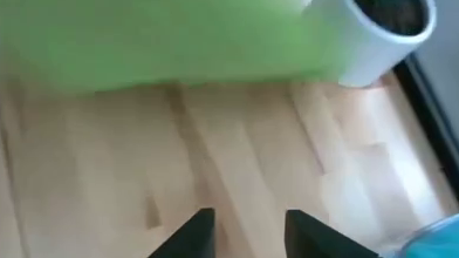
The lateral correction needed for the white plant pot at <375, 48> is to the right.
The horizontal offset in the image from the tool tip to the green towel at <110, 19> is 10.4 cm left.
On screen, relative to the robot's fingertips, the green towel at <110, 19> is higher.
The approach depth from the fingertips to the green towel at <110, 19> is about 23.4 cm.
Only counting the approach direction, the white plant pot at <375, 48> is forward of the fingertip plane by 22.8 cm.
